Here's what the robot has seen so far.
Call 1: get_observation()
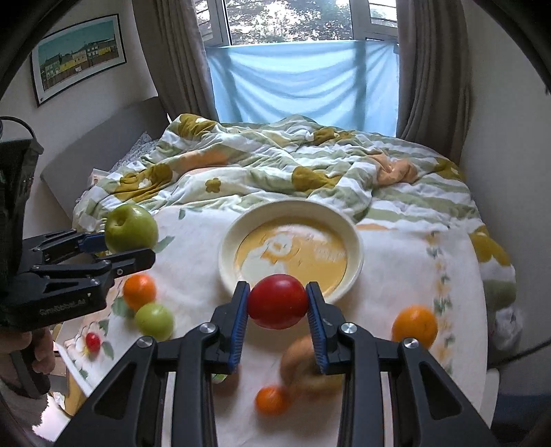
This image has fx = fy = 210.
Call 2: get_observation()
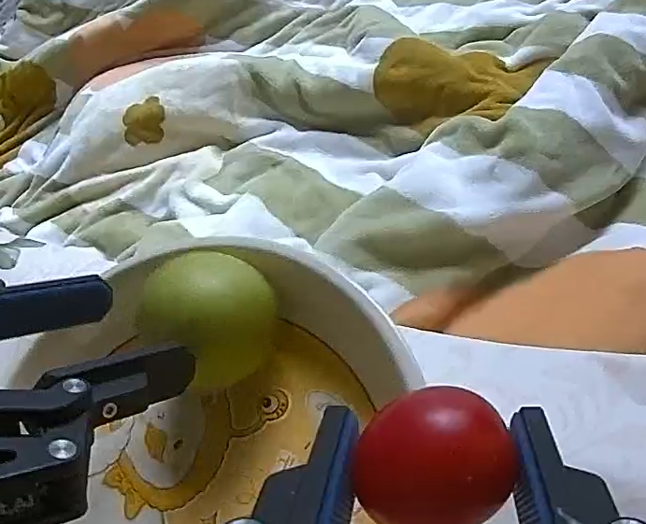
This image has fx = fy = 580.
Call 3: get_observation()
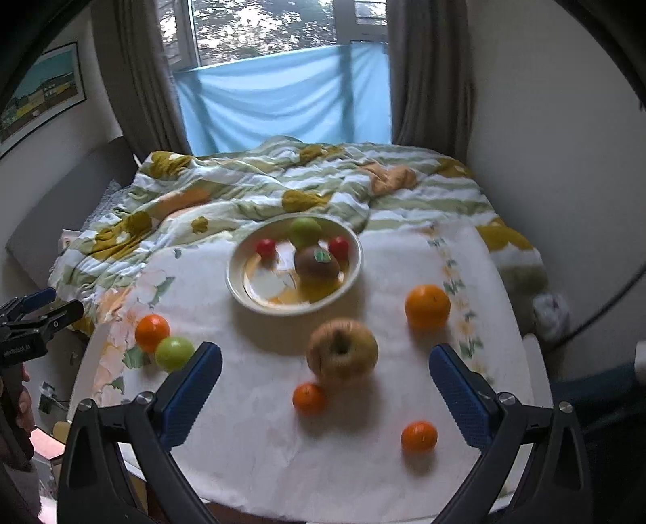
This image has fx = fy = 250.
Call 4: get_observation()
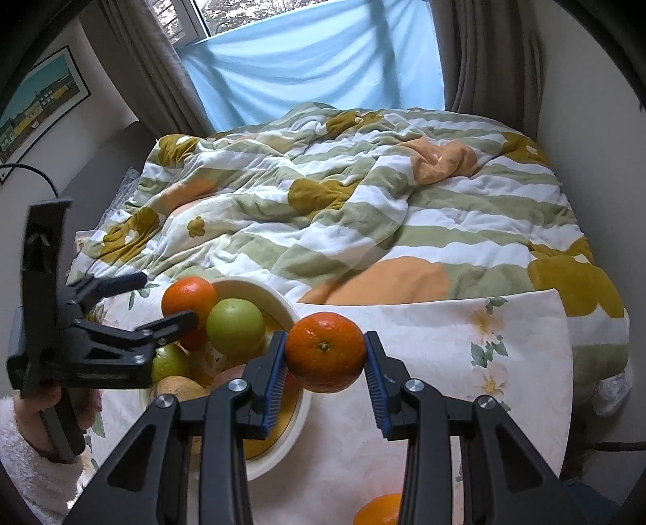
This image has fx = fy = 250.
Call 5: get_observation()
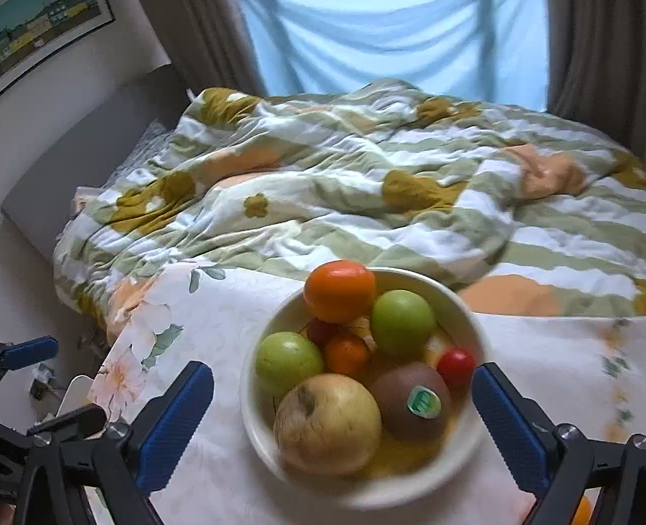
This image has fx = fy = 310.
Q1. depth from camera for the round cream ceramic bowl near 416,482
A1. 0.160 m

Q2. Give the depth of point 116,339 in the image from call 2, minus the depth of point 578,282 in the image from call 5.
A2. -0.127 m

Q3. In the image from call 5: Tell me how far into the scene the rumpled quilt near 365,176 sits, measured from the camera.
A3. 0.683 m

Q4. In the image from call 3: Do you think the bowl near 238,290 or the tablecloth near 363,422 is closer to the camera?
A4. The tablecloth

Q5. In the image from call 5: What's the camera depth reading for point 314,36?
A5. 1.136 m

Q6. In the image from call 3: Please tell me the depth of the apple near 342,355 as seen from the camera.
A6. 0.229 m

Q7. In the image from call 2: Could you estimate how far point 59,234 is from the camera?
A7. 0.666 m

